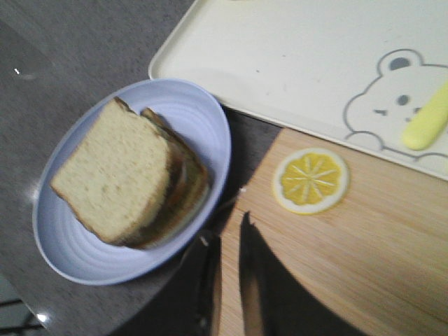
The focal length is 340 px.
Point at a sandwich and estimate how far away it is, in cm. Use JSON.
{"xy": [133, 182], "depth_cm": 29.0}
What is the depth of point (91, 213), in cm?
30.2
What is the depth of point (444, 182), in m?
0.24
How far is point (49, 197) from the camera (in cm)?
37.9
